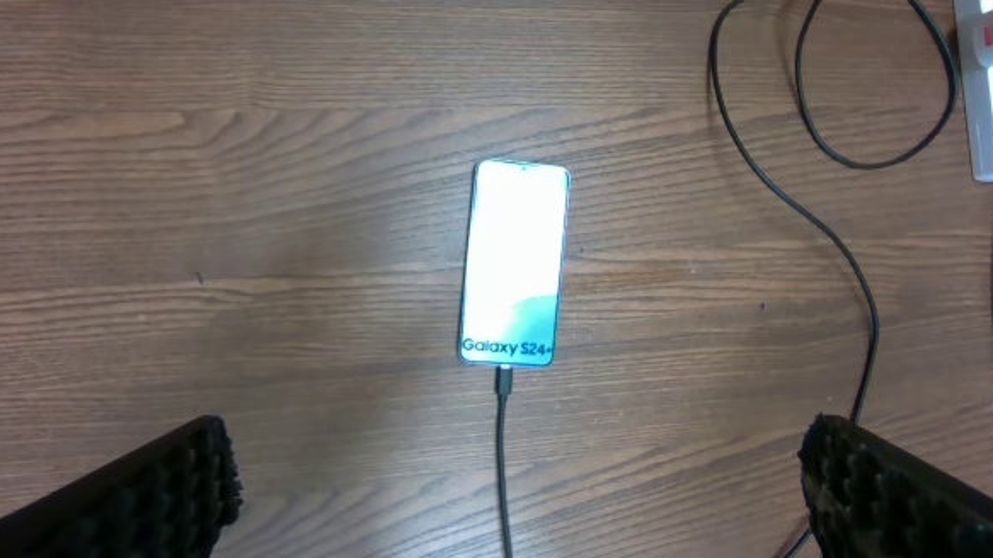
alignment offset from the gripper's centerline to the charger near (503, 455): right: 0.1 inches and down: 10.3 inches
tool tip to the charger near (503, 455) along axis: 9.8 inches
